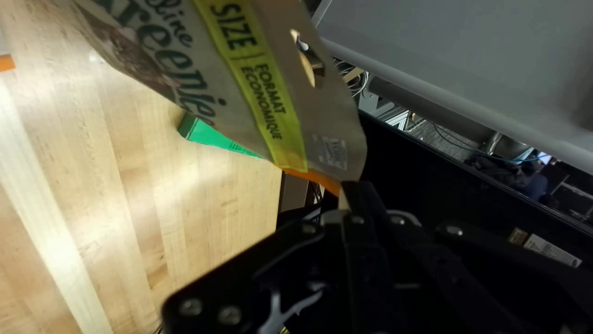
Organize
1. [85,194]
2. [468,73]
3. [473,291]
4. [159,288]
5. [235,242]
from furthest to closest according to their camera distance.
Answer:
[468,73] > [235,242] > [159,288] > [85,194] > [473,291]

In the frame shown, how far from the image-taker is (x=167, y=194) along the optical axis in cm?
37.0

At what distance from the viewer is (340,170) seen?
16.7cm

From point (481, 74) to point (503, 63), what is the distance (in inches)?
2.34

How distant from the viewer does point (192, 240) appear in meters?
0.44

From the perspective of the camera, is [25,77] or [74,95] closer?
[25,77]

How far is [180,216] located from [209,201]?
39 millimetres

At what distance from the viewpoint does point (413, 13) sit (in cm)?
115.8

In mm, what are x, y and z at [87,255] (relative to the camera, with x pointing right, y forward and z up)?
(-209, 339, -88)

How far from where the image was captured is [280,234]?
0.12 meters

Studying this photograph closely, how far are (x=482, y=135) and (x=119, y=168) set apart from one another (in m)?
1.55

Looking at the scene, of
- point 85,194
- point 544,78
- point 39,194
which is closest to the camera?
point 39,194

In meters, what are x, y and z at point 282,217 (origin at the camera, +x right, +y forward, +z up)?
(-0.053, 1.269, -0.189)

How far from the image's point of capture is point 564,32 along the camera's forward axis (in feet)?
2.89

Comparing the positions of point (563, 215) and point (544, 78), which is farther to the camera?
point (544, 78)

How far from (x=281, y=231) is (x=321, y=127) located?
55mm

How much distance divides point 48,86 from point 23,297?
207 millimetres

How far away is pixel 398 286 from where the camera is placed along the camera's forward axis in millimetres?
96

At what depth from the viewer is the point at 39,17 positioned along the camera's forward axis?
0.22m

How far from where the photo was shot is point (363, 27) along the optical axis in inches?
50.26

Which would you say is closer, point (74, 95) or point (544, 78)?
point (74, 95)

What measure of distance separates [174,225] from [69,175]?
0.461 feet

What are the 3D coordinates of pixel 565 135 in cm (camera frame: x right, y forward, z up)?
(66.0, 83.5, 7.8)
